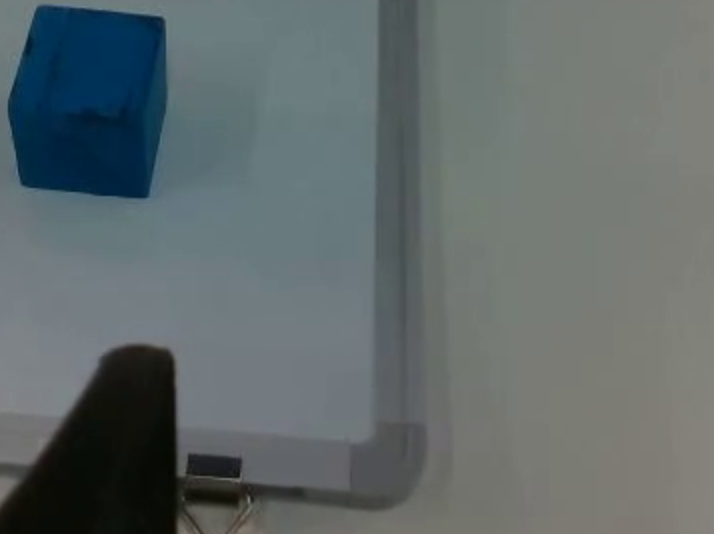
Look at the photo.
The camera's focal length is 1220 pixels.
<question>What is the depth value of the blue cube at (93, 101)? Round it. Tell me briefly.</question>
<answer>Roughly 43 centimeters.</answer>
<question>Is the blue cube at (93, 101)'s width bigger than 10 centimeters? Reply YES or NO.</question>
<answer>NO</answer>
<question>distance the metal clip at (221, 481) and the blue cube at (93, 101)
Round it. Tell me briefly.</question>
<answer>I'd say 13 centimeters.</answer>
<question>Camera-to-metal clip at (221, 481) range? Round it. Tell me briefly.</question>
<answer>Looks like 38 centimeters.</answer>
